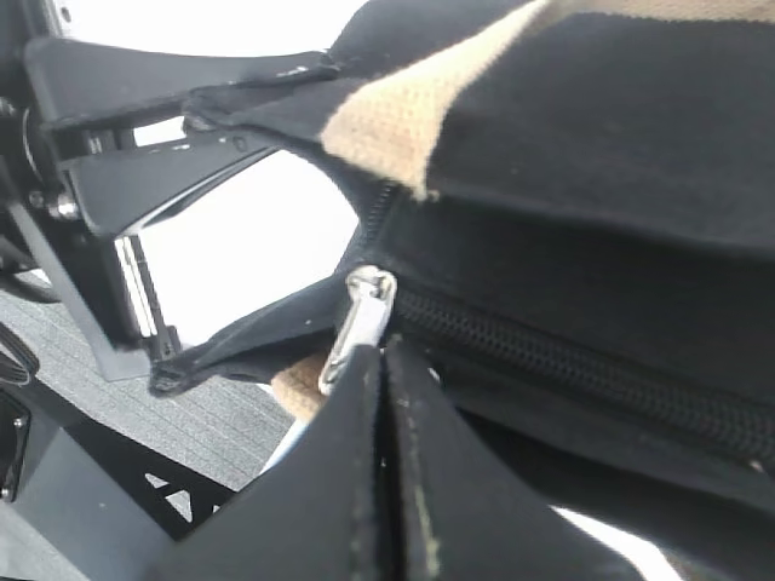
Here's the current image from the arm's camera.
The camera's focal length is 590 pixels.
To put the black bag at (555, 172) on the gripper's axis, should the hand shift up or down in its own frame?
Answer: It's up.
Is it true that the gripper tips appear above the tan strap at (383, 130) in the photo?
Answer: No.
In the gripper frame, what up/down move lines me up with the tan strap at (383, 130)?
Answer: Go 5 cm up.
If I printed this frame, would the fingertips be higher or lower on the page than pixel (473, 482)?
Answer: In the frame, the fingertips appear higher than pixel (473, 482).
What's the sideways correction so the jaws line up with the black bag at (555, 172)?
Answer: My estimate is 4 cm right.
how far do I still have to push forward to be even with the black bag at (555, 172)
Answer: 2 cm more.
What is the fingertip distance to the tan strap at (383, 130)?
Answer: 5 cm.
